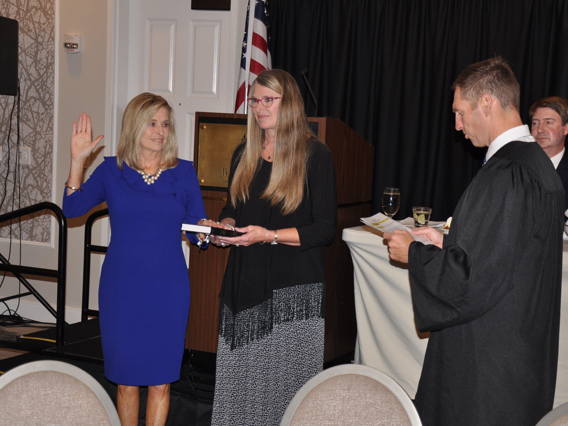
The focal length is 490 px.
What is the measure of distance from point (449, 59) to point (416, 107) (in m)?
0.45

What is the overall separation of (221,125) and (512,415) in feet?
6.79

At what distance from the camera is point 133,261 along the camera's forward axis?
208cm

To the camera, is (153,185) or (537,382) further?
(153,185)

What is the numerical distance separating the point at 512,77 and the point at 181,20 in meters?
3.63

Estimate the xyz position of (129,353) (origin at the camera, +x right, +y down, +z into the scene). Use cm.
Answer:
(-64, 59, 206)

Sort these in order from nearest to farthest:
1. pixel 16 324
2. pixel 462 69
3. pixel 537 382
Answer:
pixel 537 382 < pixel 462 69 < pixel 16 324

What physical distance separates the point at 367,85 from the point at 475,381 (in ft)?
10.5

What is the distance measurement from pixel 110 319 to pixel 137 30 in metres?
3.25

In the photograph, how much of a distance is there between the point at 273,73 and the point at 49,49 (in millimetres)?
3369

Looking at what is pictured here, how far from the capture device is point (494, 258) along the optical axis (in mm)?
1284

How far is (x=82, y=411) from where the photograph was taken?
3.80 ft

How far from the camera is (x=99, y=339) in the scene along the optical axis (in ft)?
9.74

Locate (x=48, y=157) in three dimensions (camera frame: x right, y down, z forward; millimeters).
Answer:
(-2203, -524, 4620)

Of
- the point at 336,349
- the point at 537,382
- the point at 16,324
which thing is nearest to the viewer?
the point at 537,382

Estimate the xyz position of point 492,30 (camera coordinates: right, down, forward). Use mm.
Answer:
(1614, -1416, 3771)

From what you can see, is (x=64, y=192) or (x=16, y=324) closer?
(x=64, y=192)

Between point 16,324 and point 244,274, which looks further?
point 16,324

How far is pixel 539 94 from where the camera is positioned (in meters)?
3.70

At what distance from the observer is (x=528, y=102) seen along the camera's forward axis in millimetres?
3743

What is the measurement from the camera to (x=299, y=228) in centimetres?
202

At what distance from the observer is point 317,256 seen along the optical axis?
2109 millimetres

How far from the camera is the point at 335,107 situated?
4248mm
